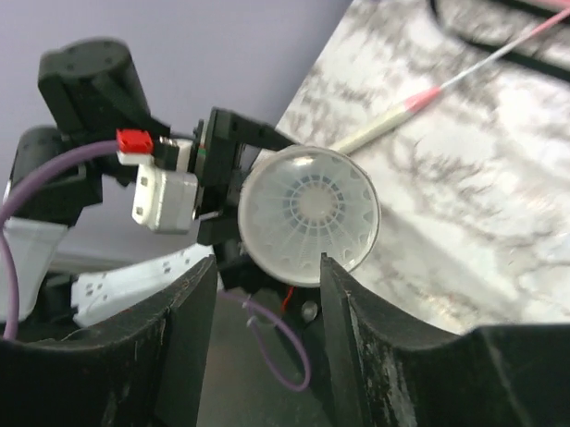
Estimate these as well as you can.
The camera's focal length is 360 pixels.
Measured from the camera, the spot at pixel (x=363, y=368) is 7.0 cm away.
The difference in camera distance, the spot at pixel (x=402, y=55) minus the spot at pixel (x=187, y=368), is 44.6 cm.
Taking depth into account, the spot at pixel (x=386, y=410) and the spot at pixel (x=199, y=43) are 67.0 cm apart.
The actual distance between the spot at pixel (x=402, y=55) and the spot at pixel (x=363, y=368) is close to 57.0 cm.
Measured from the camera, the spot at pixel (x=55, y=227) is 34.0 cm away.
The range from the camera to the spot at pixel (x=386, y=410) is 6.2 cm.
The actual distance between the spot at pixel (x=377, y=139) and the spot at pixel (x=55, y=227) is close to 42.9 cm.
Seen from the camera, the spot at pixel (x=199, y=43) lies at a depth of 62.3 cm.
